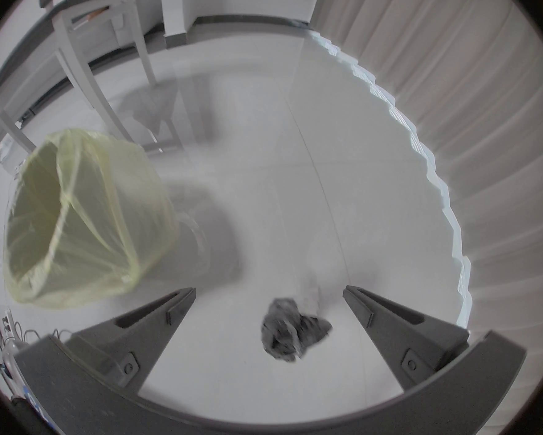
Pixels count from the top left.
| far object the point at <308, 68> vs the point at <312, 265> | the point at <308, 68> |
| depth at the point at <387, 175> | 48 cm |
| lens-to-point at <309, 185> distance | 40 cm |
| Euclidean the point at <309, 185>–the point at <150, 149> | 45 cm |
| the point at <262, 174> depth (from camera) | 39 cm |
